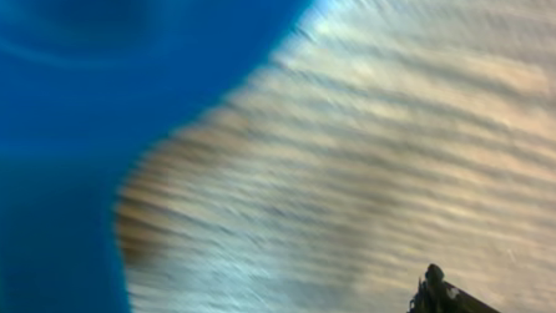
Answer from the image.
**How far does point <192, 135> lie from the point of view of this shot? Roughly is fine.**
10 cm.

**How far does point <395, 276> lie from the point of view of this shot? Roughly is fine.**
13 cm.

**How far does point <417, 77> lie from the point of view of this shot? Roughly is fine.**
11 cm.

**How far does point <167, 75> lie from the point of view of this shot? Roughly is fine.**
9 cm.

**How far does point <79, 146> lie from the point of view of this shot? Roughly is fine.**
9 cm.

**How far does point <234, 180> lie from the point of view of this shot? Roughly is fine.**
11 cm.

